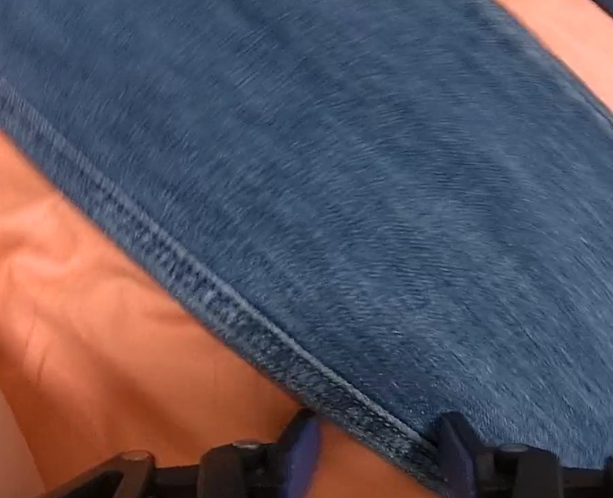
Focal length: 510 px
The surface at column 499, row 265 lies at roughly 18.3 cm from the camera.
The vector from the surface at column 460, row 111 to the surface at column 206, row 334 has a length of 13.6 cm.
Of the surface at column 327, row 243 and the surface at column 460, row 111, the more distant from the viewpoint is the surface at column 460, row 111.
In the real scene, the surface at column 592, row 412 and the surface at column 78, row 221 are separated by 20.8 cm, point to point.
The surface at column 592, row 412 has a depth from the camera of 16.9 cm.
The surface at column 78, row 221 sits 17.1 cm from the camera.
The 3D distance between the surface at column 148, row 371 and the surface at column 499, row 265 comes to 13.2 cm.
